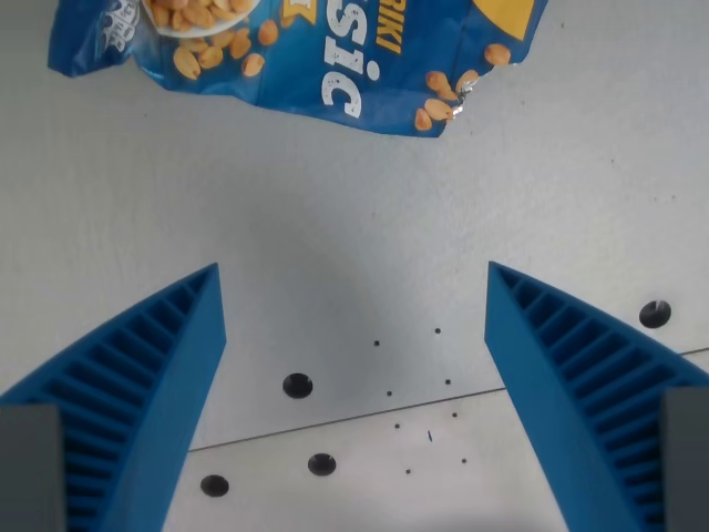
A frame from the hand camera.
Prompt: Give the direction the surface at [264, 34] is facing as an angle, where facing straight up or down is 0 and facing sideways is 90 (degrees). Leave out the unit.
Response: 9

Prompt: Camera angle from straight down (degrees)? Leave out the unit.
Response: 24

